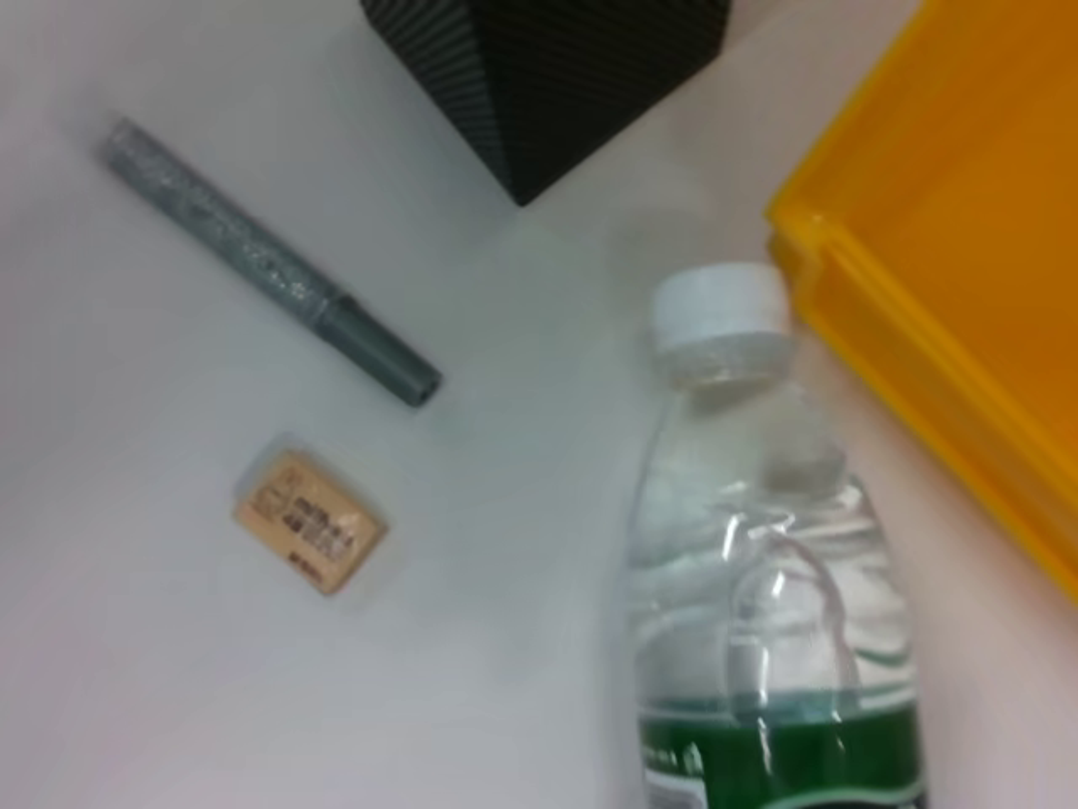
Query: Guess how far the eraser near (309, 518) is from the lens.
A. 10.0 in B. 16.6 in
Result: A
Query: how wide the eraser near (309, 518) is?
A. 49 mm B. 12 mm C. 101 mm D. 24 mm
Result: D
